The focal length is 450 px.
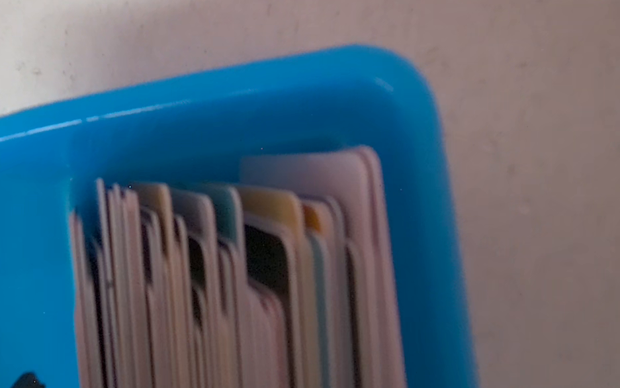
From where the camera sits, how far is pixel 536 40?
10.8cm

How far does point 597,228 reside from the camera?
0.111 metres

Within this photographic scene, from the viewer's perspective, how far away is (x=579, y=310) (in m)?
0.113

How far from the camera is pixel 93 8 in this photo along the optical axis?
10.8cm

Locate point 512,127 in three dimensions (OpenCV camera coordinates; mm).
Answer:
(39, -14, 110)

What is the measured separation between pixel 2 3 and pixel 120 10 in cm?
3.9

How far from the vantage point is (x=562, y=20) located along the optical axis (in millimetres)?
107

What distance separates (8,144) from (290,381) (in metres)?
0.061

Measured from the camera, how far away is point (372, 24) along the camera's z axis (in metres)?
0.108

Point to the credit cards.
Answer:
(230, 334)

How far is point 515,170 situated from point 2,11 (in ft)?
0.448

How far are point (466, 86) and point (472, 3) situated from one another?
16mm

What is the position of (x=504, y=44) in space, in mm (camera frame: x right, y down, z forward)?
(38, -30, 108)

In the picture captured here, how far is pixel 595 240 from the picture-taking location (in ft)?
0.365

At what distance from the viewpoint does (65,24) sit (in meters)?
0.109
